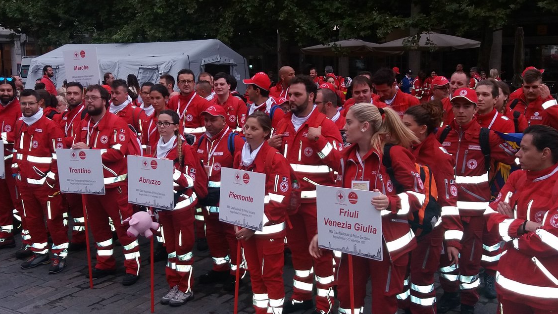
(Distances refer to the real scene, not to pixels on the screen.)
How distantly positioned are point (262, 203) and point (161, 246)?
3666 millimetres

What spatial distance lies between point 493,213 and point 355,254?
1.07 metres

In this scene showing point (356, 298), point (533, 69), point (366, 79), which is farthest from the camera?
point (533, 69)

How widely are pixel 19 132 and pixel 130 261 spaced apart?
2.42 metres

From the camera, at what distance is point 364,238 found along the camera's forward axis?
4287 millimetres

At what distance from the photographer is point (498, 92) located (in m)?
6.83

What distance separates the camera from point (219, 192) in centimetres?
632

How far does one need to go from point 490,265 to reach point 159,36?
19904mm

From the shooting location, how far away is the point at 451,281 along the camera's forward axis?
20.4ft

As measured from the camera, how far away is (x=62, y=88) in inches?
481

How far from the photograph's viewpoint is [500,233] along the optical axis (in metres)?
4.08

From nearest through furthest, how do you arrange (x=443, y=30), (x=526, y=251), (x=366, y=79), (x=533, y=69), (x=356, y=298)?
(x=526, y=251) < (x=356, y=298) < (x=366, y=79) < (x=533, y=69) < (x=443, y=30)

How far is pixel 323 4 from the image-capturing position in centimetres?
2203

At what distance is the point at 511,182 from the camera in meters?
4.36

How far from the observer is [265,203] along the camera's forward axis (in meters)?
5.25

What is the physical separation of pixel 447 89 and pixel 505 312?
20.1 ft

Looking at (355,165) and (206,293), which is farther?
(206,293)

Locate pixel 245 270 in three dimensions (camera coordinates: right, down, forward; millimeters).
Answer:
(-408, 1365, 6763)

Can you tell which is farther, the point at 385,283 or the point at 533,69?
the point at 533,69

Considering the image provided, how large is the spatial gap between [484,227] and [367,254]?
2.66m

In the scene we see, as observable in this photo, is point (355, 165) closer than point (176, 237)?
Yes

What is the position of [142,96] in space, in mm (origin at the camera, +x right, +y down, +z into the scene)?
(-2472, -1100, 10150)

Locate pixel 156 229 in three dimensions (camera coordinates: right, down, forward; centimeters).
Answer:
(-137, 81, 623)
